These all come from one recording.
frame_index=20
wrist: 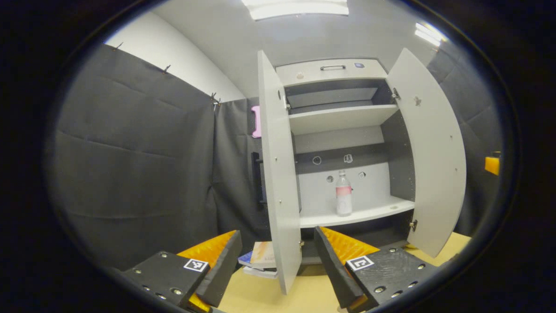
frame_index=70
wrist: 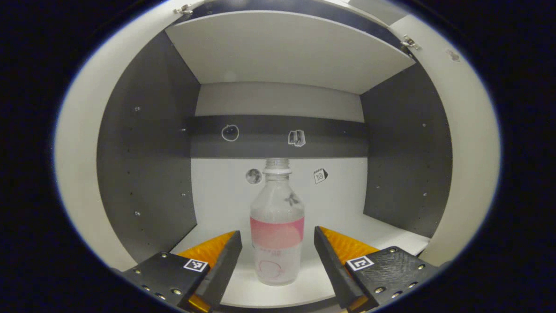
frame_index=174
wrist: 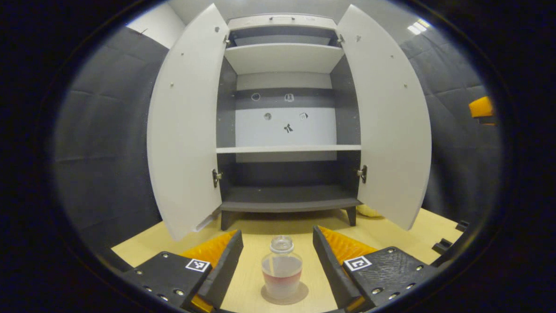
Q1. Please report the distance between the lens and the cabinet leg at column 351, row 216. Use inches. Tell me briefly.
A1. That's 18.0 inches.

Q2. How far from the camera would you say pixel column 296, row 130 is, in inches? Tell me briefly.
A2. It's roughly 28.5 inches from the lens.

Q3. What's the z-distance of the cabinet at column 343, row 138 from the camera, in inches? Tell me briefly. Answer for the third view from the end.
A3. About 30.1 inches from the camera.

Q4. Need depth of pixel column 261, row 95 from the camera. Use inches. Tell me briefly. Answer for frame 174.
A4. About 27.5 inches.

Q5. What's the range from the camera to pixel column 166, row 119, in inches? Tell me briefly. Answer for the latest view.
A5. About 8.4 inches.

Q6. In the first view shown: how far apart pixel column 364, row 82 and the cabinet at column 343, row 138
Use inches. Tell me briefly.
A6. 14.3 inches

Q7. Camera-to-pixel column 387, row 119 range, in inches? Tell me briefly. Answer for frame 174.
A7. About 11.4 inches.

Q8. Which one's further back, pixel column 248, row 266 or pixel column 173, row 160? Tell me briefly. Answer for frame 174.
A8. Pixel column 248, row 266, it's more distant.

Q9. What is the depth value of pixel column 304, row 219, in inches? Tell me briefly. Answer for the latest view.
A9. The camera is 21.9 inches from pixel column 304, row 219.

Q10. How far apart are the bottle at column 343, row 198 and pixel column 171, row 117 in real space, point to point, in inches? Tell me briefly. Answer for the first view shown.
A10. Roughly 45.7 inches in a straight line.

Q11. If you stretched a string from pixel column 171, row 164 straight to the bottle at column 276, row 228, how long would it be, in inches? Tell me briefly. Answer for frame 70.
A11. Roughly 9.3 inches.

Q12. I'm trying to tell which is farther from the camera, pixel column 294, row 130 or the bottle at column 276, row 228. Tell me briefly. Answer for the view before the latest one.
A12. The farther one is pixel column 294, row 130.

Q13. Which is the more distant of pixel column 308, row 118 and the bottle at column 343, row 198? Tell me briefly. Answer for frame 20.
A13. Looks like pixel column 308, row 118.

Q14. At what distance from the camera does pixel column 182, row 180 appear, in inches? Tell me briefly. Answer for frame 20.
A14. About 32.8 inches.

